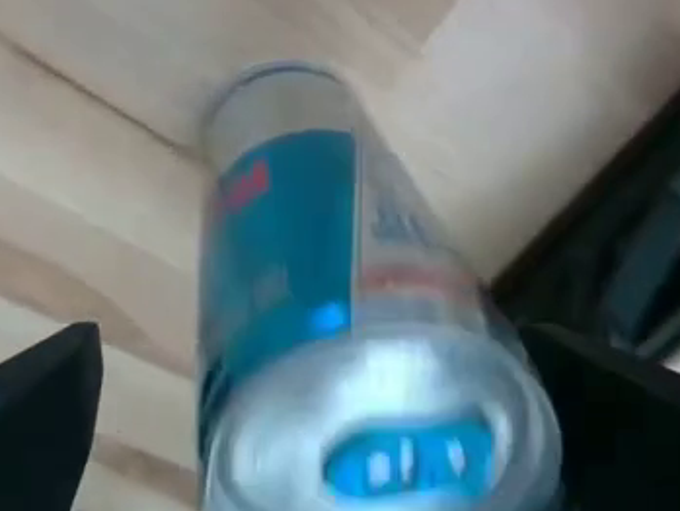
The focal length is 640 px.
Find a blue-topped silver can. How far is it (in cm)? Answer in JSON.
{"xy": [378, 430], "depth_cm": 8.9}
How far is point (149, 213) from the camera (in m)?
0.220
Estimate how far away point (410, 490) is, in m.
0.094
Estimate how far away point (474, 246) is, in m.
0.239
